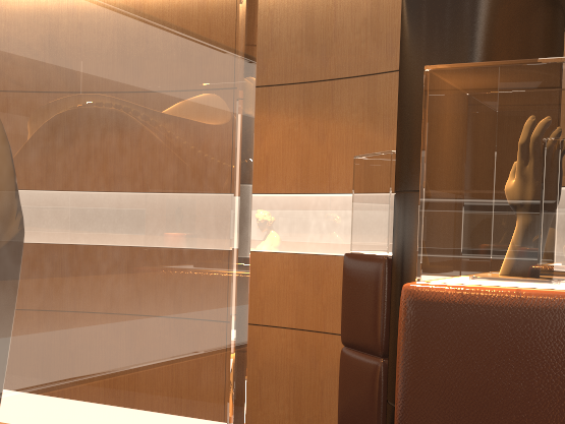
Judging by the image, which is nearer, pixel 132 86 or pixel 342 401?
pixel 132 86

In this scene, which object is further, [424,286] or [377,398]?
[377,398]

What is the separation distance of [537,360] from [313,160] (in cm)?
419

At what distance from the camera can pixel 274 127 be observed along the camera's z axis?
6289 mm

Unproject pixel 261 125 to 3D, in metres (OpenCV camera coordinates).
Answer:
(-0.15, -0.60, 6.34)

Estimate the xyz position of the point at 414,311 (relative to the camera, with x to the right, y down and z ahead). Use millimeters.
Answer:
(301, 229, 2095)

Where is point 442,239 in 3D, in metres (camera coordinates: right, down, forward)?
(0.36, 0.06, 2.11)

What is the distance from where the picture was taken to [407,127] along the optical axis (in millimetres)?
3563

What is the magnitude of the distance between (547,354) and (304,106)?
170 inches

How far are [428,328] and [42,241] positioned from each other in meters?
1.85

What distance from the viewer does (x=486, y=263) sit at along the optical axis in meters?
2.07

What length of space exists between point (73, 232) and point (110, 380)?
0.06 meters

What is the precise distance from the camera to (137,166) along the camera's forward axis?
34cm

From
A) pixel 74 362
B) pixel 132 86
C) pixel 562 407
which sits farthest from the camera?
pixel 562 407

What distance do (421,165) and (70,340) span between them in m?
1.88

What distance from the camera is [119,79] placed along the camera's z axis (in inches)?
13.1

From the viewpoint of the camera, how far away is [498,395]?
2005 mm

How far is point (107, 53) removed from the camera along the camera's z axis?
0.32m

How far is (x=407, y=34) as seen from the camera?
3.60m

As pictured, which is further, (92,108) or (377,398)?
(377,398)

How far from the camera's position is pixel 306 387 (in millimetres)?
6063

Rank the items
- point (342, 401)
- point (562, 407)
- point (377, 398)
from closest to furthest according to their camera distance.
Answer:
point (562, 407)
point (377, 398)
point (342, 401)

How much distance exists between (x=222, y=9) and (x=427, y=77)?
1.78 metres
